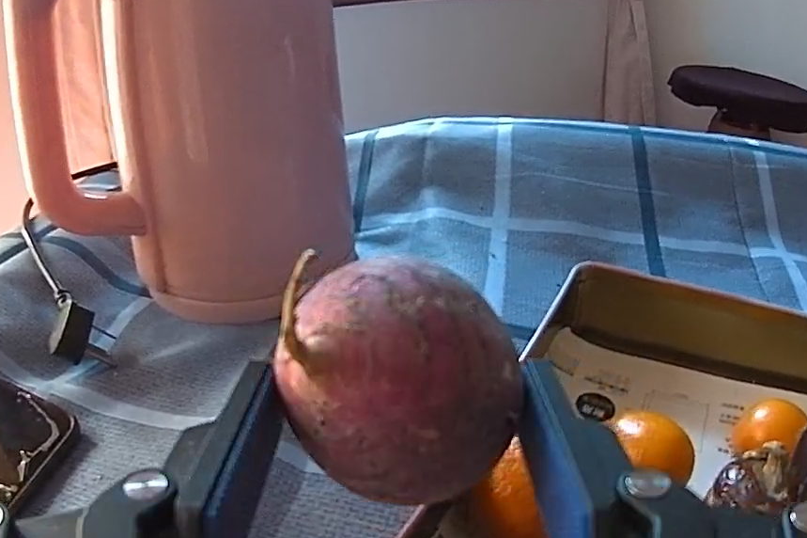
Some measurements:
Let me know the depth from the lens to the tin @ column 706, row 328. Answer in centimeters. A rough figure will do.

25 centimeters from the camera.

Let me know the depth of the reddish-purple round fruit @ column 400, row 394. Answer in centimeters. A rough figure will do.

9 centimeters from the camera.

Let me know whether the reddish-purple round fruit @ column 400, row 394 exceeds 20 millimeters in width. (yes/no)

Yes

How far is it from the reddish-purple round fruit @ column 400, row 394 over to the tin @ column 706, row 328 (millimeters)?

About 218 millimeters apart.

